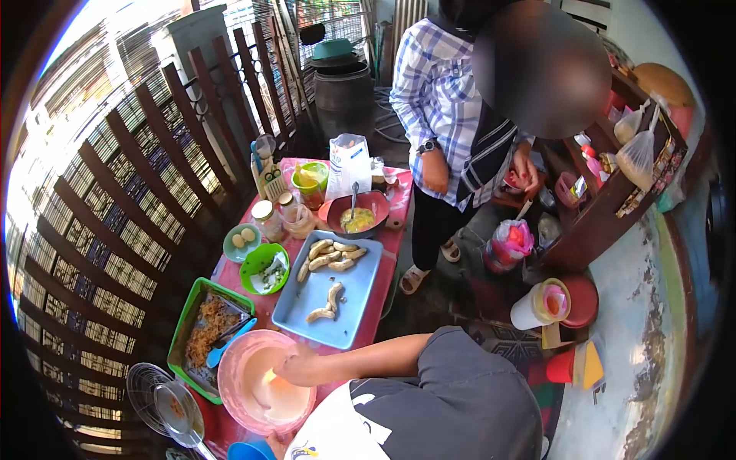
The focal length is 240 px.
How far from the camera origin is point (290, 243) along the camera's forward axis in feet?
2.52

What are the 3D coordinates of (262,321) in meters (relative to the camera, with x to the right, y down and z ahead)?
(-0.310, 0.268, 0.627)

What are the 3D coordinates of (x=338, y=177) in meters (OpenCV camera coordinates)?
(-0.087, -0.173, 0.726)

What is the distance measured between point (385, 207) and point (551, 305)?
1040 mm

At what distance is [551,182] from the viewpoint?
4.036ft

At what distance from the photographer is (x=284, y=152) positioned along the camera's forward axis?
166.4 cm

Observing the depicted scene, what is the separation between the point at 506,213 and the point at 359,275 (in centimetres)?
142.5

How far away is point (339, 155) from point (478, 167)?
1.308 ft

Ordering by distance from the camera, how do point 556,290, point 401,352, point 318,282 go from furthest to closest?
point 556,290 > point 318,282 > point 401,352

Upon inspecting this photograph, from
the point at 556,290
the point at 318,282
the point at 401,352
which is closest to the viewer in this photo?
the point at 401,352

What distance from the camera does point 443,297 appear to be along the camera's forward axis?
130.2 cm

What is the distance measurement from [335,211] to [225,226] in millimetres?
931

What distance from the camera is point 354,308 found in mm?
612

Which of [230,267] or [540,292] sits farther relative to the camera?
[540,292]

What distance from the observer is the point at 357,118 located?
1.94m

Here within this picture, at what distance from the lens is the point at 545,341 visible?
40.16 inches

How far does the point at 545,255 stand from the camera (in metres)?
1.05

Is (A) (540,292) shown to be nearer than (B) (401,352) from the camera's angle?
No

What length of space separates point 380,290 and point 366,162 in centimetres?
39.1

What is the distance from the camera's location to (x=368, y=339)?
555 millimetres

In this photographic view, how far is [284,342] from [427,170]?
0.60 meters

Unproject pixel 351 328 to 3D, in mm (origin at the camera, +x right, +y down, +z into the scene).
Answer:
(-36, 244, 570)
